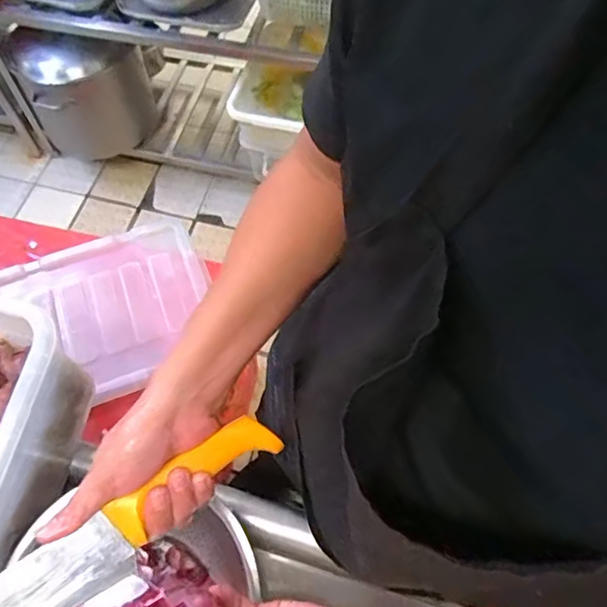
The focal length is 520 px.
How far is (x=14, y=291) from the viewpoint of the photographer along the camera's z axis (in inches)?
36.62

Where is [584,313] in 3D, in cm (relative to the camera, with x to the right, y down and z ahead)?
(11.3, 0.4, 21.6)

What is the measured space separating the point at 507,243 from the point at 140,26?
1313 millimetres

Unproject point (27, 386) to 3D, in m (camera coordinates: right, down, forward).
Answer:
(-0.226, 0.067, 0.413)

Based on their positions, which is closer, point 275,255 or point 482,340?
point 482,340

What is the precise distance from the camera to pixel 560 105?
19.8 cm

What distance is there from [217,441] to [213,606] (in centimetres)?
11.1

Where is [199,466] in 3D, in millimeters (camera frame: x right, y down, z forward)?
(-81, 126, 402)

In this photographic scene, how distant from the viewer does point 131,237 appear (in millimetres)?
981

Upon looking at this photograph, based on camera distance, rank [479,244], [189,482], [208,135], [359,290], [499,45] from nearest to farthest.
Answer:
[499,45] → [479,244] → [359,290] → [189,482] → [208,135]

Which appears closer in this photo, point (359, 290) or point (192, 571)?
point (359, 290)

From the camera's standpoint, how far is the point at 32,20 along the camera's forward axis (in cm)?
127.0

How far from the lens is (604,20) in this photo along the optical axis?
18.0 cm

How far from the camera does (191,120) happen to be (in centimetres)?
176.4

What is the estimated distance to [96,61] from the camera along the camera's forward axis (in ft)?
4.239

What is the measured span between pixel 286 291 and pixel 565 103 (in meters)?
0.253

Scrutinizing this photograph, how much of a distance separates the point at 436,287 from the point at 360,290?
8.7 centimetres

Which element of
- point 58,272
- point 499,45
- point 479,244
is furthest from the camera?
point 58,272

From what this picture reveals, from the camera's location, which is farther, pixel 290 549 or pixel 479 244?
pixel 290 549

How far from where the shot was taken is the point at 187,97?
1.825 metres

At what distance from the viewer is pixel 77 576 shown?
0.365m

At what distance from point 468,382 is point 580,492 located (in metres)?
0.070

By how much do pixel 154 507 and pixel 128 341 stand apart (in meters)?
0.550
